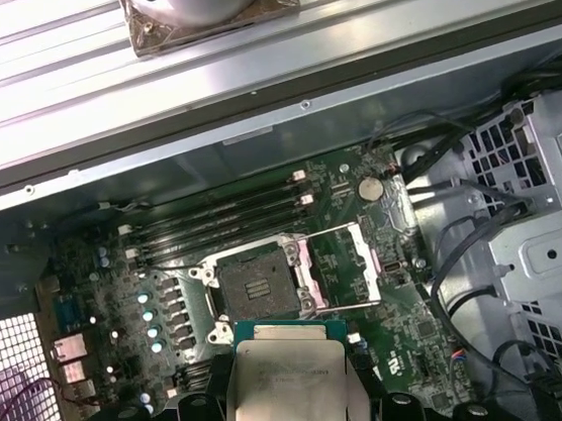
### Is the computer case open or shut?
The computer case is open, with its inside showing.

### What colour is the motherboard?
The motherboard is green.

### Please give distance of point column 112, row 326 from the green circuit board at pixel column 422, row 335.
254 millimetres.

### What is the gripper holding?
It is holding a processor chip with a silver metal top.

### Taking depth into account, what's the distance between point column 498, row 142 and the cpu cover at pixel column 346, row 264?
147 millimetres.

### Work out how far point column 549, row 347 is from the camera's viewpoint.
316 millimetres.

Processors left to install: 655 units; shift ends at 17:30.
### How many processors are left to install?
There are 655 units left to install.

